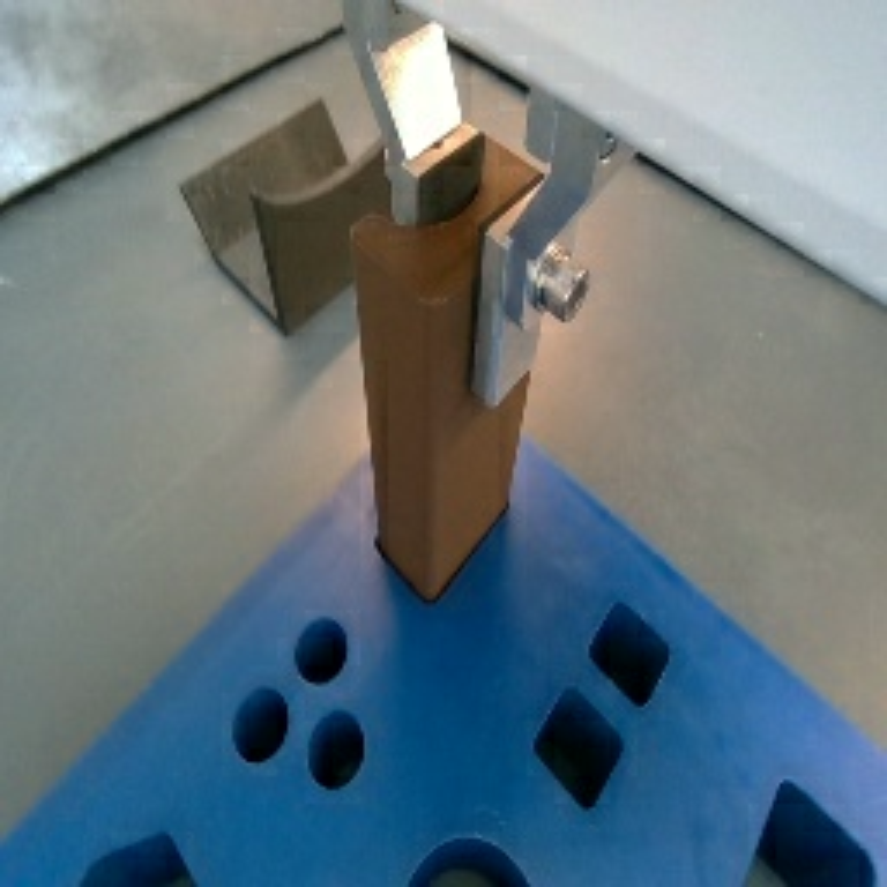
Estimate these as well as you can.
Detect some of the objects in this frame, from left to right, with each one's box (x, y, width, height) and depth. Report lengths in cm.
1. blue board with holes: [0, 444, 887, 443]; 19.5 cm
2. brown curved bracket: [180, 100, 212, 233]; 29.1 cm

